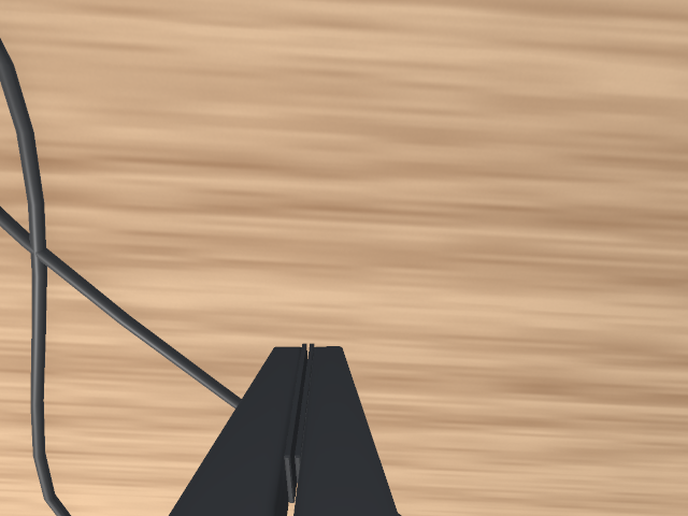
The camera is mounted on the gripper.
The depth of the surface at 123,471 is seventeen centimetres.
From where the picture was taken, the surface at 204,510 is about six centimetres away.
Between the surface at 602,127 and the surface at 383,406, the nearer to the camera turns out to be the surface at 602,127.
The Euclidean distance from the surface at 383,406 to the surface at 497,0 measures thirteen centimetres.
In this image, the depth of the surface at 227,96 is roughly eleven centimetres.
